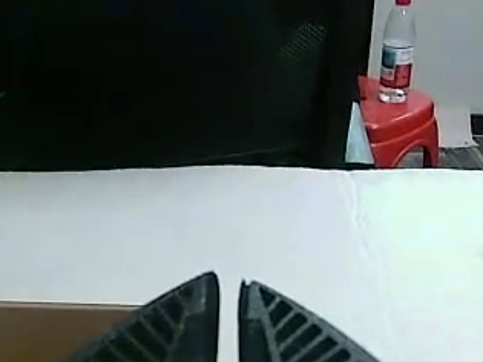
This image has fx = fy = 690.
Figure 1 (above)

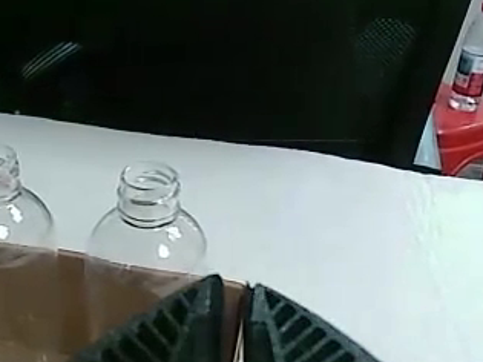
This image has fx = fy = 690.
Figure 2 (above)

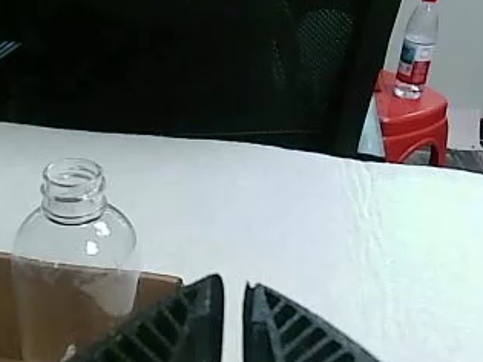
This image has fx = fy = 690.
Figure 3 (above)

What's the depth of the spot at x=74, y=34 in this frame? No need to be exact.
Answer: About 0.58 metres
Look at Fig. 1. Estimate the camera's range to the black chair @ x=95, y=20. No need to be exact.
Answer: About 0.58 metres
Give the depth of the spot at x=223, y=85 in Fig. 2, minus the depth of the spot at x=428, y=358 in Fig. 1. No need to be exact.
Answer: 0.33 metres
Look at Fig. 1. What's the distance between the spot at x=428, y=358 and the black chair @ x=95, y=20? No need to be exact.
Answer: About 0.39 metres
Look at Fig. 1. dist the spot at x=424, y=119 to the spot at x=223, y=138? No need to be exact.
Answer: About 0.89 metres
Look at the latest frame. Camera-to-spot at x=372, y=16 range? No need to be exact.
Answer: About 0.57 metres
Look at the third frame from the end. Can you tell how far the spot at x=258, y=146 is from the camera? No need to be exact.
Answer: About 0.69 metres
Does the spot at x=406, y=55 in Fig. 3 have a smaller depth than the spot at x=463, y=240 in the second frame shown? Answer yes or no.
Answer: No
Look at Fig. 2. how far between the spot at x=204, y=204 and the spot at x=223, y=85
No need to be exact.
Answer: About 0.26 metres
